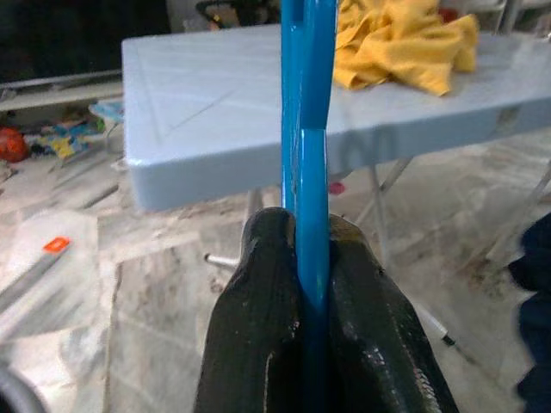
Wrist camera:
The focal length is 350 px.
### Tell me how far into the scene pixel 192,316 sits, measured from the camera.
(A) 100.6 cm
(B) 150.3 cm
A

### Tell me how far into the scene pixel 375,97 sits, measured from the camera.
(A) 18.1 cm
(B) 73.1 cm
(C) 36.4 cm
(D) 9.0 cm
C

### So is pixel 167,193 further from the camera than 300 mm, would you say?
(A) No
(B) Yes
A

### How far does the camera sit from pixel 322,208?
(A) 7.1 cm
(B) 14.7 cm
A

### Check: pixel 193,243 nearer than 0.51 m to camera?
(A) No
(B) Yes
A

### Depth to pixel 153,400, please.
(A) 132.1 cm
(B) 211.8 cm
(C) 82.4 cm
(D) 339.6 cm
C

